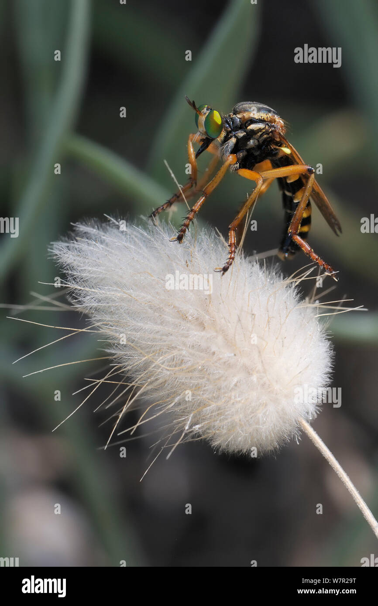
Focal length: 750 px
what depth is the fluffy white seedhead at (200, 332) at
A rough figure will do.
~0.05 m

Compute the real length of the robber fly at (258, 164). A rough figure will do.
~0.02 m

